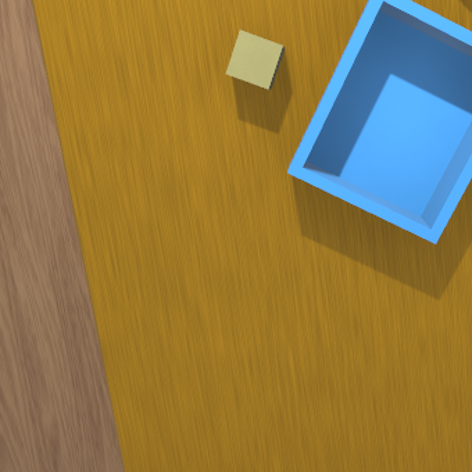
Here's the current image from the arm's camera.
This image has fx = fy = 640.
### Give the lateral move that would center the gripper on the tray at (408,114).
2.7 in to the right.

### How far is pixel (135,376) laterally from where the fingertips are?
4.0 in to the left.

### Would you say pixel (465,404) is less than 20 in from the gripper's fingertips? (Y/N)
Y.

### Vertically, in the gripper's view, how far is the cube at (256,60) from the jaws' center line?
3.1 in up.

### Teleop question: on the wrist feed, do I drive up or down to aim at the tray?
Up.

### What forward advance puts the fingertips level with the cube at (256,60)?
10.0 in.

